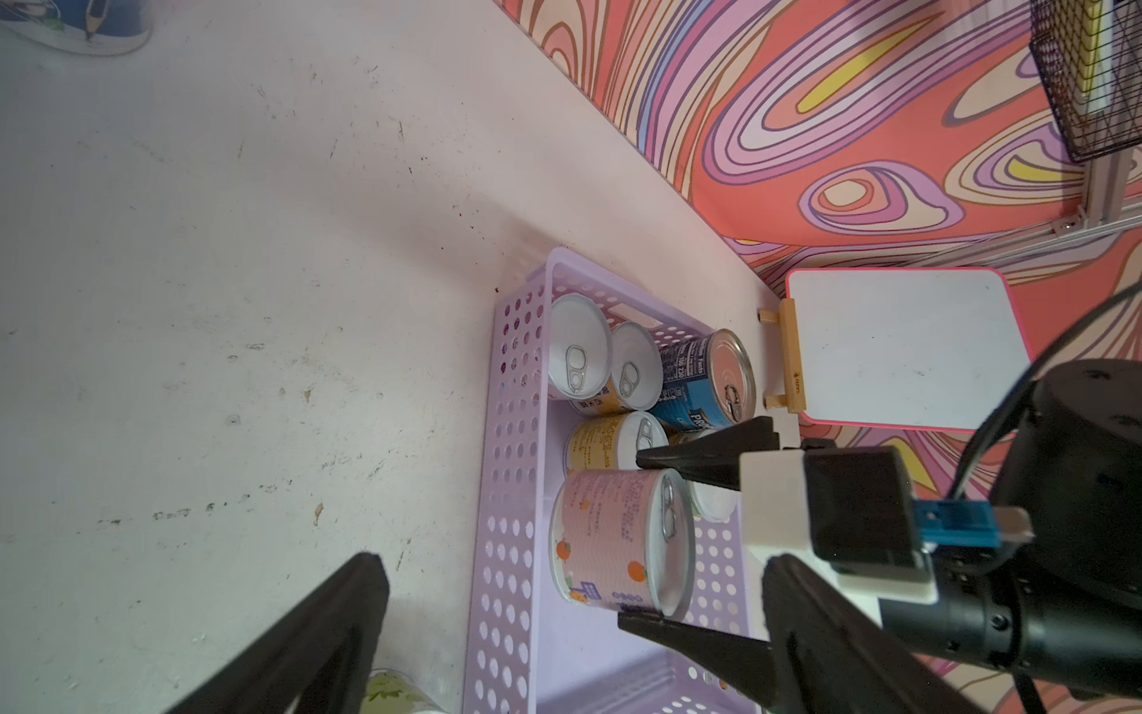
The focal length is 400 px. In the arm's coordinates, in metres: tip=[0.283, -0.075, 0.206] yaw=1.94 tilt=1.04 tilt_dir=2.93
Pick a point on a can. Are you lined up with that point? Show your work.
Can: pixel (620, 546)
Where the gripper would land, going straight down: (340, 532)
Gap right in the picture ≈ 0.106 m
Gap up in the picture ≈ -0.007 m
Picture right, in the arm's axes = (cos(yaw), sin(yaw)) = (cos(1.94), sin(1.94)) = (-0.361, 0.933)
Picture up, in the arm's axes = (-sin(yaw), cos(yaw)) = (-0.933, -0.361)
Move = gap right × picture right + gap up × picture up = 0.106 × (-0.361, 0.933) + (-0.007) × (-0.933, -0.361) = (-0.032, 0.101) m
Target = tip + move = (0.283, -0.075) + (-0.032, 0.101) = (0.251, 0.026) m
Length of the move = √((-0.032)² + 0.101²) = 0.106 m
Lined up (within 0.02 m)? 0.106 ≥ 0.02, so no
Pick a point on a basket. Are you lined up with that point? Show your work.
Basket: pixel (553, 660)
Where the gripper would land, going straight down: (340, 532)
Gap right in the picture ≈ 0.161 m
Gap up in the picture ≈ -0.093 m
Picture right, in the arm's axes = (cos(yaw), sin(yaw)) = (cos(1.94), sin(1.94)) = (-0.361, 0.933)
Picture up, in the arm's axes = (-sin(yaw), cos(yaw)) = (-0.933, -0.361)
Move = gap right × picture right + gap up × picture up = 0.161 × (-0.361, 0.933) + (-0.093) × (-0.933, -0.361) = (0.029, 0.184) m
Target = tip + move = (0.283, -0.075) + (0.029, 0.184) = (0.312, 0.109) m
Length of the move = √(0.029² + 0.184²) = 0.186 m
Lined up (within 0.02 m)? 0.186 ≥ 0.02, so no
